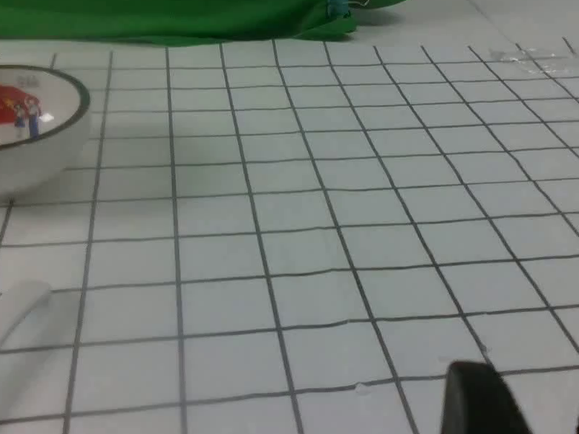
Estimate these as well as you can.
farther from camera: the spot at pixel (19, 430) or the spot at pixel (237, 53)? Answer in a sentence. -> Of the spot at pixel (19, 430) and the spot at pixel (237, 53), the one sitting further away is the spot at pixel (237, 53).
How much distance separates the camera from the spot at pixel (528, 350)? Use m. Answer in a sentence. -> The photo places the spot at pixel (528, 350) at a depth of 0.314 meters.
the depth at the spot at pixel (482, 285)? Use m. Answer in a sentence. -> From the viewpoint of this photo, the spot at pixel (482, 285) is 0.353 meters away.
Distance of the spot at pixel (239, 400) from the lens? Use m. Answer in a sentence. -> The distance between the camera and the spot at pixel (239, 400) comes out to 0.282 meters.
How far off is the spot at pixel (209, 373) from whoever took this picture? Use m. Answer in a sentence. -> The camera is separated from the spot at pixel (209, 373) by 0.294 meters.
Where along the depth axis is the spot at pixel (1, 307), counting from the camera? Use m. Answer in a sentence. -> The distance from the camera to the spot at pixel (1, 307) is 0.317 meters.
